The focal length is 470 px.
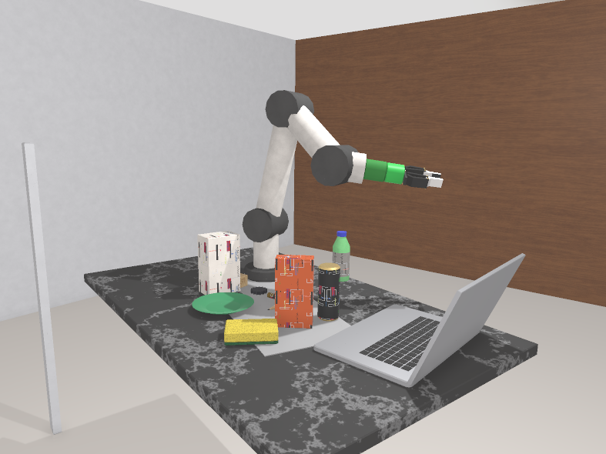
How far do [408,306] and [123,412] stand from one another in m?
1.79

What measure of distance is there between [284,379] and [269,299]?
42.3 cm

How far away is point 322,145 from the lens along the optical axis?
1.21 metres

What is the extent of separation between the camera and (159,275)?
58.24 inches

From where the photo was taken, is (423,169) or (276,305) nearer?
(276,305)

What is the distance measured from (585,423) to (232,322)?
215.8 cm

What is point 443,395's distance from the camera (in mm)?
820

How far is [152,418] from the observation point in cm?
232.3

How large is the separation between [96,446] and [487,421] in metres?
1.86

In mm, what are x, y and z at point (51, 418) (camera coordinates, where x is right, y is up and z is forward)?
(-1160, -885, 2166)

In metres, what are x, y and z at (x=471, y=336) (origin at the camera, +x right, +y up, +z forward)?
(0.374, -0.243, 1.035)

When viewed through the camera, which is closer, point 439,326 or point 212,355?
point 439,326

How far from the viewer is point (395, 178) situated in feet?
3.91

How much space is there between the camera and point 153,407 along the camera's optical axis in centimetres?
241.4

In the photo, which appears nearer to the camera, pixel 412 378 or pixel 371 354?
pixel 412 378

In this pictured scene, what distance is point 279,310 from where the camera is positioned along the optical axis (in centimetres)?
108.1

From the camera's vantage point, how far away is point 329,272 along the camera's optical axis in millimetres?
1101
